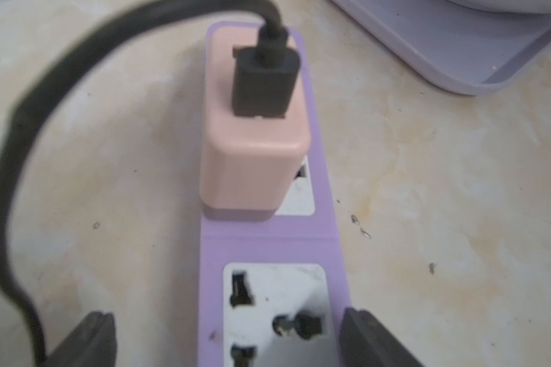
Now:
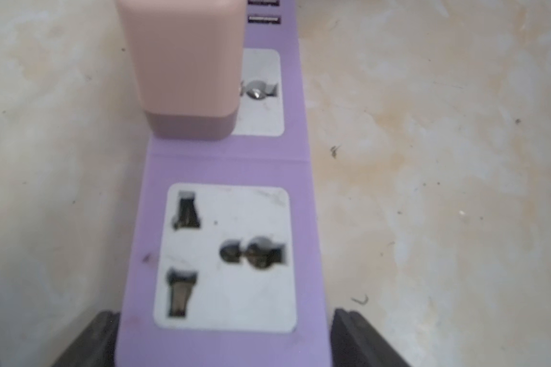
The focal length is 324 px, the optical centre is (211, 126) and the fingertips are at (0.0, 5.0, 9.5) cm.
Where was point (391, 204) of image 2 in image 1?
[486, 333]
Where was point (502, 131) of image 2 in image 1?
out of view
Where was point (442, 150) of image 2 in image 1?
[533, 286]
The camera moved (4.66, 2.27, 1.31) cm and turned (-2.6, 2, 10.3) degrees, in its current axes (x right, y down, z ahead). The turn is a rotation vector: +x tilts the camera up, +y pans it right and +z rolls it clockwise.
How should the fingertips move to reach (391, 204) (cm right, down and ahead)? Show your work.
Match in image 1: (486, 333)
Lens distortion: small
Without the rotation = (486, 333) rotated by (2.6, -2, -10.3) degrees = (490, 259)
Parallax in x = 490 - 391 = 99 px
Pixels from centre = 490 - 211 = 279 px
Depth = (focal length * move right - pixels from centre * move ahead) / parallax = (324 * 4.66 - 279 * 1.31) / 99 = (1509.84 - 365.49) / 99 = 1144.35 / 99 = 11.6 cm
Right of the camera: about 6.5 cm
Down from the camera: about 2.6 cm
Offset = (right, down, depth) - fingertips = (6.5, 2.6, 11.6) - (0.0, 5.0, 9.5) = (6.5, -2.4, 2.1) cm
Between the fingers? no
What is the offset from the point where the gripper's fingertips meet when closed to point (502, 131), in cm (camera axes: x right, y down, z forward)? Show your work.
Match in image 1: out of view, so can't triangulate
Depth: about 13.3 cm
Right of the camera = (x - centre x) * depth / focal length = (502 - 211) * 13.3 / 324 = 11.9 cm
Down from the camera = (y - centre y) * depth / focal length = (131 - 126) * 13.3 / 324 = 0.2 cm
Offset = (right, down, depth) - fingertips = (11.9, 0.2, 13.3) - (0.0, 5.0, 9.5) = (11.9, -4.8, 3.8) cm
Between the fingers? no
